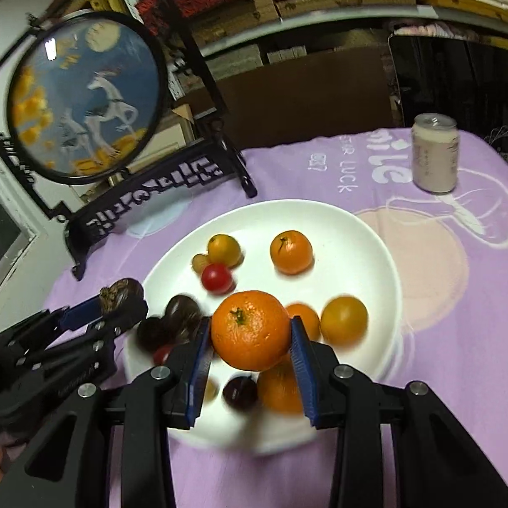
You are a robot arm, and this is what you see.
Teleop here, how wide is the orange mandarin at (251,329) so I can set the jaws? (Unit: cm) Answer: 3.5
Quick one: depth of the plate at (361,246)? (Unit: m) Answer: 0.218
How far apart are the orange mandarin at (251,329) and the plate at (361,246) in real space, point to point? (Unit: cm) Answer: 15.7
